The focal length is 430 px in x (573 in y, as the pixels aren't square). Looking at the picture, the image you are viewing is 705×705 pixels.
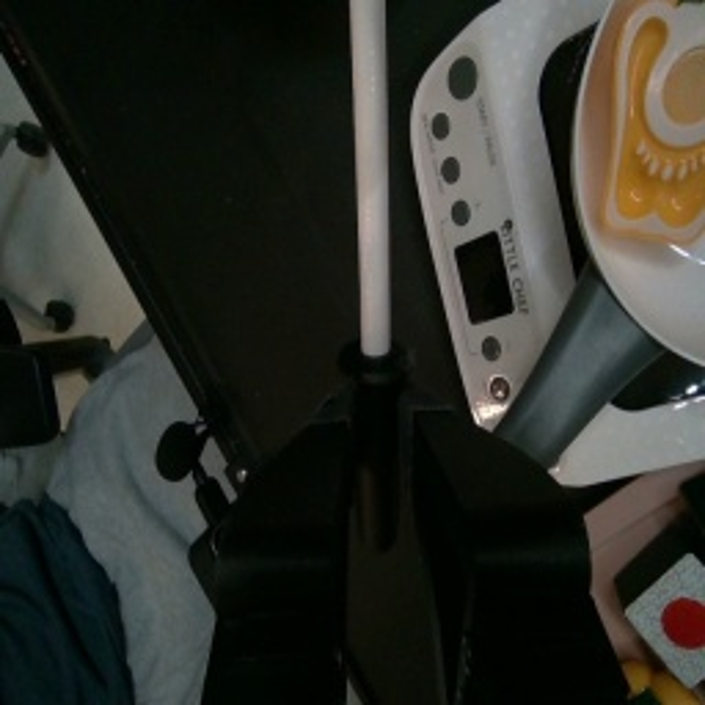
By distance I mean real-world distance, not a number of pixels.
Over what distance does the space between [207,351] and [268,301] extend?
2.13 inches

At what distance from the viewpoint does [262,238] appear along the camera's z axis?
269 mm

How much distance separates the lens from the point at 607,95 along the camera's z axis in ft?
0.498

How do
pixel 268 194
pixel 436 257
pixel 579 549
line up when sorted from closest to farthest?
pixel 579 549
pixel 436 257
pixel 268 194

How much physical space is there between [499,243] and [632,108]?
58 mm

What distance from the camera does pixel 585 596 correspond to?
0.072 m

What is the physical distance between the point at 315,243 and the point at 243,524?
196mm

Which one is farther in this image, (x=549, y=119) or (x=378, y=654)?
(x=378, y=654)

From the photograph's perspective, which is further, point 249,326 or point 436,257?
point 249,326

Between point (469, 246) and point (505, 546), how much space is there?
13.9 centimetres

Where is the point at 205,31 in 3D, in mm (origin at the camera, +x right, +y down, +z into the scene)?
(-93, -149, 266)

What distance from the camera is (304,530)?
7.4cm

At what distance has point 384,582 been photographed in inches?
10.67

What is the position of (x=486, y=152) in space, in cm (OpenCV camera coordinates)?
(5.5, -6.3, 18.2)

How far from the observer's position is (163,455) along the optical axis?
27.4 cm

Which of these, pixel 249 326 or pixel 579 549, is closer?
pixel 579 549

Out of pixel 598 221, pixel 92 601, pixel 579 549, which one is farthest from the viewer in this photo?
pixel 92 601

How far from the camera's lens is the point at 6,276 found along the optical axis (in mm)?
1286

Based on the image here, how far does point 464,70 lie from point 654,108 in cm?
7.1

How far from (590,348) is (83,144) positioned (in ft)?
1.098

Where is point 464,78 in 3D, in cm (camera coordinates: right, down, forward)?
(4.6, -8.6, 18.1)

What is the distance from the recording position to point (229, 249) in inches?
10.94

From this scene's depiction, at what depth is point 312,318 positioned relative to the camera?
0.870 feet
